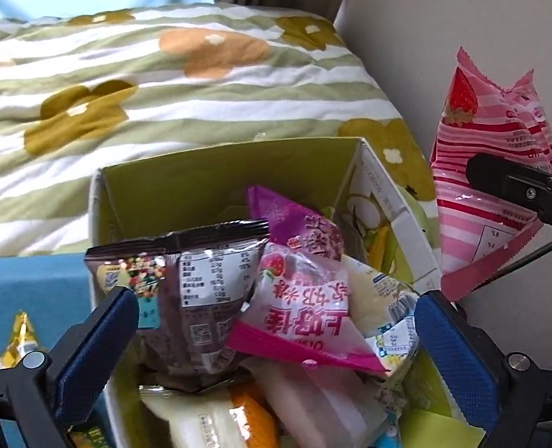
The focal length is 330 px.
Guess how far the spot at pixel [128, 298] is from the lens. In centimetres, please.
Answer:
10.2 centimetres, roughly.
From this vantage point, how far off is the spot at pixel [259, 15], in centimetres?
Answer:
99.0 centimetres, roughly.
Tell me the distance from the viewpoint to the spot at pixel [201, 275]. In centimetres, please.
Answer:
17.1 centimetres.
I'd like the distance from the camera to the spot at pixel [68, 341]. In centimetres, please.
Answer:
That's 7.5 centimetres.
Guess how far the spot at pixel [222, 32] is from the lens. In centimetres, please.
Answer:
About 79.8 centimetres from the camera.
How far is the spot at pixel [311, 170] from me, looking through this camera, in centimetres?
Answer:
I'd estimate 31.6 centimetres.
